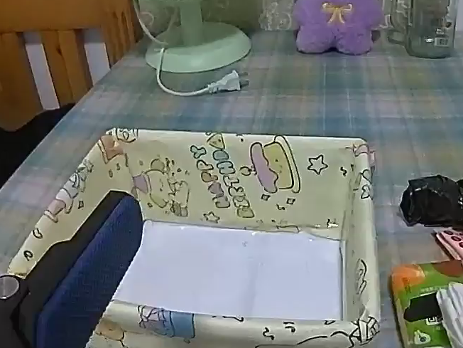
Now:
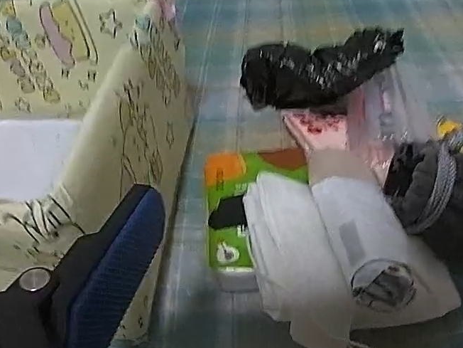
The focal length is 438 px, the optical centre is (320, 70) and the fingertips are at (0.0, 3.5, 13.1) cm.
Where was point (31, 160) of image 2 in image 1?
[225, 263]
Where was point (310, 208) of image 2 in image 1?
out of view
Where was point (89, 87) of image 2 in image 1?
[286, 210]
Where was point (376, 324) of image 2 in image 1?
out of view
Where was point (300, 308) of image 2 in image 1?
out of view
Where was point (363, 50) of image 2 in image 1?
out of view
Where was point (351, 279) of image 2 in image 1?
out of view
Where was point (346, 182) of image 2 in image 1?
out of view
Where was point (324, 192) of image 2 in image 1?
out of view
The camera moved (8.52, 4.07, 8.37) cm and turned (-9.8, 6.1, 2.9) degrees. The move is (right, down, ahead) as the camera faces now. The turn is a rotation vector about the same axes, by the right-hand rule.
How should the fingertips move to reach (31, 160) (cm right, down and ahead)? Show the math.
Same point in image 1: (225, 263)
Lens distortion: too large to triangulate
Estimated depth ≈ 22.8 cm
Right of the camera ≈ -18.2 cm
Down from the camera ≈ 5.7 cm
From the fingertips = (right, down, depth) − fingertips = (-18.2, 5.7, 22.8) − (0.0, 3.5, 13.1) = (-18.2, 2.2, 9.7) cm
Between the fingers? no
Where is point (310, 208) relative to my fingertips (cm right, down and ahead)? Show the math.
Same point in image 1: out of view, so can't triangulate
Estimated depth ≈ 16.9 cm
Right of the camera ≈ -0.4 cm
Down from the camera ≈ 5.5 cm
From the fingertips = (right, down, depth) − fingertips = (-0.4, 5.5, 16.9) − (0.0, 3.5, 13.1) = (-0.4, 2.0, 3.8) cm
Between the fingers? no
